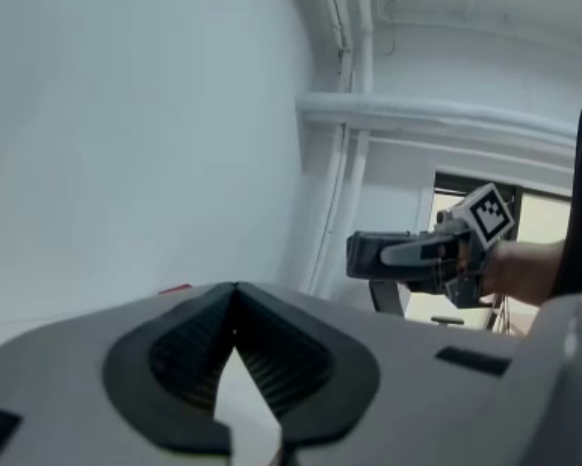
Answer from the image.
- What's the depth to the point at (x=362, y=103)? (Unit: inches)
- Roughly 57 in.
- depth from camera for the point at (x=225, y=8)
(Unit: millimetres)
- Roughly 617 mm.
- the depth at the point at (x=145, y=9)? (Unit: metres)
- Roughly 0.35 m.
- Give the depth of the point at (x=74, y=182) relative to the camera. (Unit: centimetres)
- Roughly 38 cm.
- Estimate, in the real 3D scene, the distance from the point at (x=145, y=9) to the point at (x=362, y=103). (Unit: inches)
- Roughly 57 in.
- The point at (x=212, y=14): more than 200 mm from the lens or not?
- Yes.
